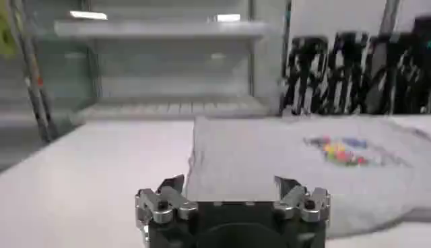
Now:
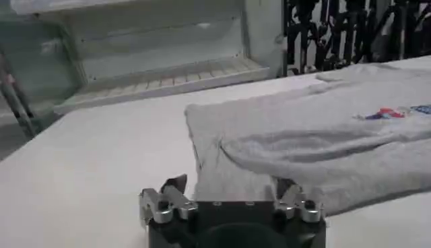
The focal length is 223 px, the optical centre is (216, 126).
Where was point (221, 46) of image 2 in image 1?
[228, 81]
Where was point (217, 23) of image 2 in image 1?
[227, 60]
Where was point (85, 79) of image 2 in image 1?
[101, 94]
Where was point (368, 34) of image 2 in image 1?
[362, 87]
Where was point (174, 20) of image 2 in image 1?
[189, 53]
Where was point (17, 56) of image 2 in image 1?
[49, 69]
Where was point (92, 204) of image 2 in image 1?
[100, 198]
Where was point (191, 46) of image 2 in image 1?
[201, 78]
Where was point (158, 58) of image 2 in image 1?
[170, 84]
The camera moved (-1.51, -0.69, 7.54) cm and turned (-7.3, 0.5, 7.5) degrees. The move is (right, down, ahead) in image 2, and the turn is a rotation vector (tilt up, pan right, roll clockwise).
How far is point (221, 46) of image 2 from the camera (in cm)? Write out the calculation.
In image 1: (228, 81)
Lens distortion: small
Corrected for the turn = (228, 81) rotated by (7.3, -0.5, -7.5) degrees = (218, 49)
Shift in x = 218 - 221 = -3 px, too small to triangulate
Depth: about 126.5 cm
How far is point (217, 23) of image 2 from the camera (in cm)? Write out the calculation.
In image 1: (227, 60)
Lens distortion: small
Corrected for the turn = (227, 60) rotated by (7.3, -0.5, -7.5) degrees = (214, 27)
Shift in y = 27 - 23 = 4 px, too small to triangulate
Depth: about 121.2 cm
